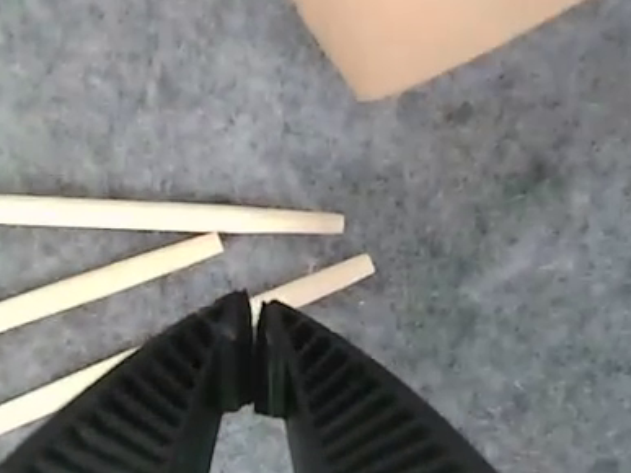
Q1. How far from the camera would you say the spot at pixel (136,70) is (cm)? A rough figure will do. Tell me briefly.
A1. Roughly 14 centimeters.

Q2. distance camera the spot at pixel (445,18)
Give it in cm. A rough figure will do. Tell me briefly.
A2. Maybe 10 centimeters.

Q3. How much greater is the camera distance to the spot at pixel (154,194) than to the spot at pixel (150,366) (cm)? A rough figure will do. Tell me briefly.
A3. Roughly 4 centimeters farther from the camera.

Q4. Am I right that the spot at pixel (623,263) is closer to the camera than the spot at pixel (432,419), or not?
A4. No.

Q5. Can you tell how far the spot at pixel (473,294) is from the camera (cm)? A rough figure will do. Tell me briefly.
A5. Maybe 15 centimeters.

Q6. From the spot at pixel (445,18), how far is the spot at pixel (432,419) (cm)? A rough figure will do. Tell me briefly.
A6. 5 centimeters or so.

